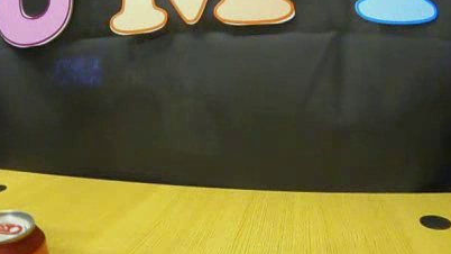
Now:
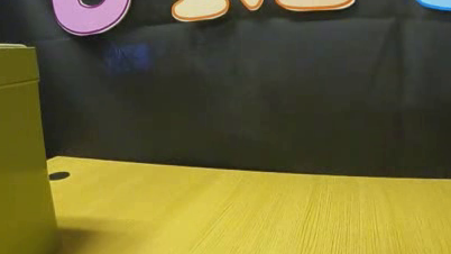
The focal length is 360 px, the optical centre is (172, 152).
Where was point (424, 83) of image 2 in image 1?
[364, 97]
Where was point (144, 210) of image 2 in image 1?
[74, 224]
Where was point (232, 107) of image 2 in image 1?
[166, 121]
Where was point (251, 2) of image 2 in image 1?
[190, 16]
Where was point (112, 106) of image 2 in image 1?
[49, 119]
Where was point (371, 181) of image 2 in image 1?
[308, 195]
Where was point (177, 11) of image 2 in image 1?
[115, 24]
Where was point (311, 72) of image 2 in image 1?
[246, 86]
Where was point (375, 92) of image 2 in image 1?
[312, 106]
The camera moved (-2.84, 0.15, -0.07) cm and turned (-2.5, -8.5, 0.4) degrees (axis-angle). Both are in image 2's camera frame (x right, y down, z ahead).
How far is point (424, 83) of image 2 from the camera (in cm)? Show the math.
Same point in image 1: (364, 97)
Lens distortion: too large to triangulate
Estimated depth ≈ 54.3 cm
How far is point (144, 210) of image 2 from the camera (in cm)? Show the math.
Same point in image 1: (74, 224)
Lens distortion: too large to triangulate
Estimated depth ≈ 60.7 cm
